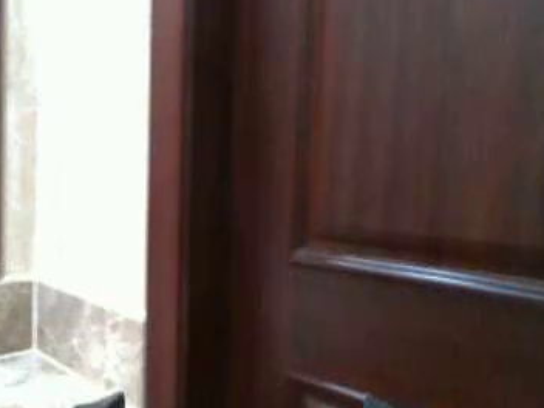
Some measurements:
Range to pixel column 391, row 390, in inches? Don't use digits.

Twenty-five inches

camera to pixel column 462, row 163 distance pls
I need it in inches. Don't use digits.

Twenty-four inches

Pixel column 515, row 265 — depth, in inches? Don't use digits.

Twenty-two inches

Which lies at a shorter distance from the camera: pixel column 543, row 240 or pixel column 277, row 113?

Pixel column 543, row 240

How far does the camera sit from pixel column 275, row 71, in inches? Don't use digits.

Twenty-nine inches

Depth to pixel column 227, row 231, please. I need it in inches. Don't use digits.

Thirty-one inches

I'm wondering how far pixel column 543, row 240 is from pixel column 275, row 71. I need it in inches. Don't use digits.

Fifteen inches

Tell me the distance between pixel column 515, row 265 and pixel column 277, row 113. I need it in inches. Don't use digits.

Fourteen inches

